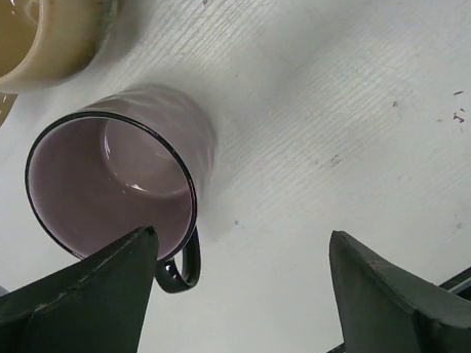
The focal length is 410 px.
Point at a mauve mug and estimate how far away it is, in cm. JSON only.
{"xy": [123, 177], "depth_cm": 28.2}
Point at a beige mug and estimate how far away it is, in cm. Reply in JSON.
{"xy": [9, 4], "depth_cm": 22.5}
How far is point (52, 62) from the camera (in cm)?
18.6
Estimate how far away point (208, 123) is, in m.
0.27
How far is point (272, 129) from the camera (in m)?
0.27
